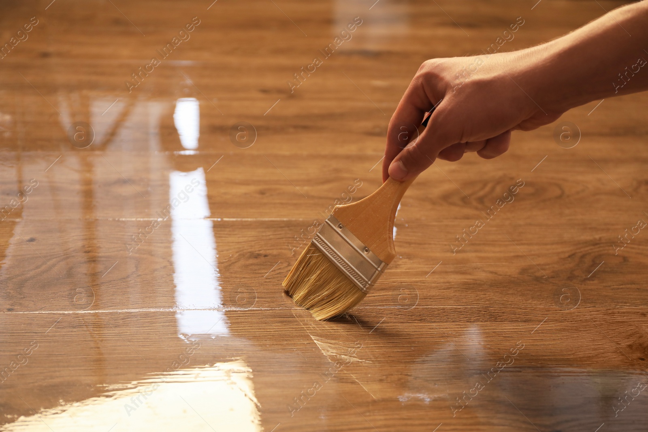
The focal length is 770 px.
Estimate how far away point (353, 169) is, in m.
0.820
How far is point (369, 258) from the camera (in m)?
0.616
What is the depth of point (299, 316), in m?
0.639
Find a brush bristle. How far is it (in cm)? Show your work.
Position in the image: (320, 286)
Opposite edges: (294, 265), (350, 308)
Span in the image = √((350 − 294)² + (308 − 265)²) = 71 px
True span ≈ 5.8 cm
Depth = focal length × true span / span in the image = 770 × 5.8 / 71 = 62.9 cm
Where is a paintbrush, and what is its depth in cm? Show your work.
Position in the image: (348, 251)
Opposite edges: (307, 307), (437, 103)
Span in the image = √((437 − 307)² + (307 − 103)²) = 242 px
True span ≈ 19.5 cm
Depth = focal length × true span / span in the image = 770 × 19.5 / 242 = 62.0 cm
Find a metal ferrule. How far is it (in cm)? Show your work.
Position in the image: (348, 254)
Opposite edges: (321, 226), (376, 279)
Span in the image = √((376 − 321)² + (279 − 226)²) = 76 px
True span ≈ 6.1 cm
Depth = focal length × true span / span in the image = 770 × 6.1 / 76 = 61.8 cm
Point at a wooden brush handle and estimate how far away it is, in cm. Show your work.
Position in the image: (378, 213)
Opposite edges: (363, 243), (439, 100)
Span in the image = √((439 − 363)² + (243 − 100)²) = 162 px
True span ≈ 13.0 cm
Depth = focal length × true span / span in the image = 770 × 13.0 / 162 = 61.8 cm
